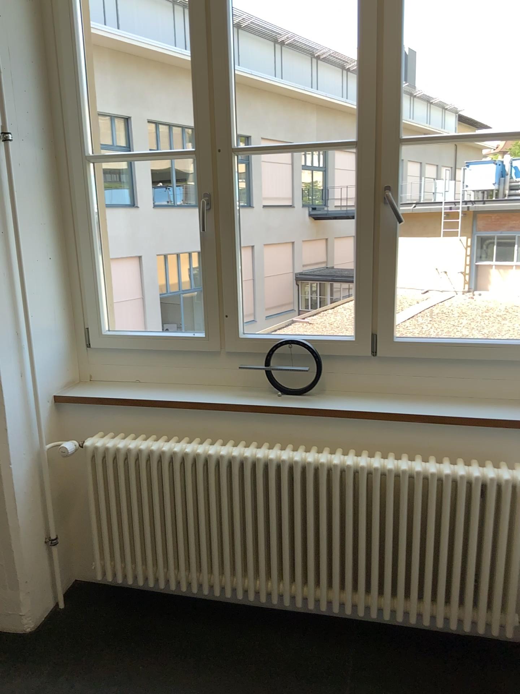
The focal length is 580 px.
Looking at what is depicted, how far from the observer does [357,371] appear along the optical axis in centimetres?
228

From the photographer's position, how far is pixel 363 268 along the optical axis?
2.14 m

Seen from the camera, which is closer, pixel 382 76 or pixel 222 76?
pixel 382 76

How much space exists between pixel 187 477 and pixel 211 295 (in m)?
0.71

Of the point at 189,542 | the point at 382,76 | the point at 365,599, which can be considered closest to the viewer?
the point at 382,76

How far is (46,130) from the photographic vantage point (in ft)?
7.55

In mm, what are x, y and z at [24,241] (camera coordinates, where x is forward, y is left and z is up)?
(2094, 852, 356)

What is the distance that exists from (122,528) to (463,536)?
1.28 meters

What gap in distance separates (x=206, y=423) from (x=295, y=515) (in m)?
0.49

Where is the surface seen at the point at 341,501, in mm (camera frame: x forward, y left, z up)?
(2094, -299, -589)

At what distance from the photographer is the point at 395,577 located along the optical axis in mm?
2113

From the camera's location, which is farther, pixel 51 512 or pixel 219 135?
pixel 51 512

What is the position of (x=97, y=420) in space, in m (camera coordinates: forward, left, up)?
(2.39, 0.67, -0.33)

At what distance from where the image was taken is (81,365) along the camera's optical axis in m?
2.52

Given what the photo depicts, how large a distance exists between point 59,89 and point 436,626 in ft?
8.28

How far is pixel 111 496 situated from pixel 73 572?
44cm

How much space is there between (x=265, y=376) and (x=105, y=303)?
0.88m

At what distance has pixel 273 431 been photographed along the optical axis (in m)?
2.18

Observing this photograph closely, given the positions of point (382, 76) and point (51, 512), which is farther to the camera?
point (51, 512)

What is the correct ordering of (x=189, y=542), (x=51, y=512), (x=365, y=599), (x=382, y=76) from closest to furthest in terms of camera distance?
(x=382, y=76) < (x=365, y=599) < (x=189, y=542) < (x=51, y=512)

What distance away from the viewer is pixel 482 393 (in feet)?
7.03

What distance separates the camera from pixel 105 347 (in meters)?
2.50

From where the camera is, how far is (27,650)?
2170mm
